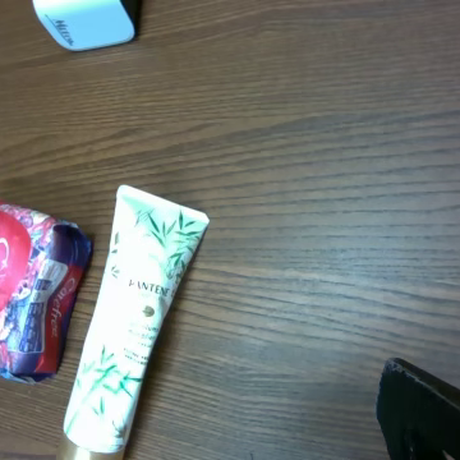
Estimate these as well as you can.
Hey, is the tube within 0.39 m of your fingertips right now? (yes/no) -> Yes.
